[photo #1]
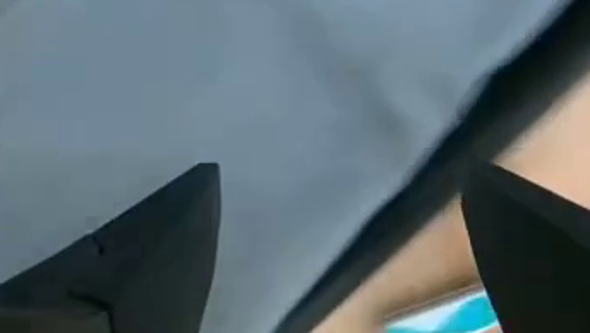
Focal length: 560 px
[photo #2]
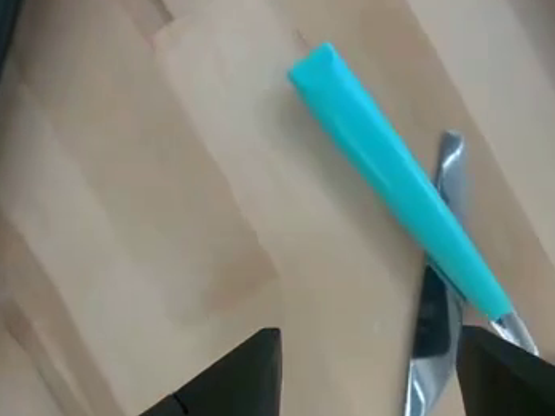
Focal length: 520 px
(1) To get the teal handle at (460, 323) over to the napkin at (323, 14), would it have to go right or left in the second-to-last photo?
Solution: left
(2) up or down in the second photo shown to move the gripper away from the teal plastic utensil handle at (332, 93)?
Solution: down
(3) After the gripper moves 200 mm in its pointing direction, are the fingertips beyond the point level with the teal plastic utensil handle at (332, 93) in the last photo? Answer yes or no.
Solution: yes
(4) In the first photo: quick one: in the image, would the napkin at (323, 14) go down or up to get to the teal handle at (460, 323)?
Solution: down
